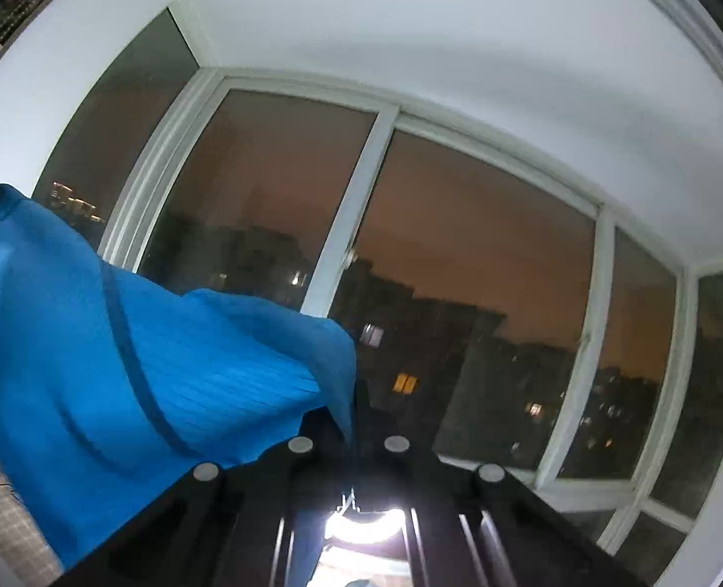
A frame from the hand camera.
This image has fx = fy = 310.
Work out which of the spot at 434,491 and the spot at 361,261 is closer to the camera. spot at 434,491
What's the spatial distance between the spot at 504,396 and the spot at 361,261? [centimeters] 59.7
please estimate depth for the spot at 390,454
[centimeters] 7.7
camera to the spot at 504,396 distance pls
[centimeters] 83.9
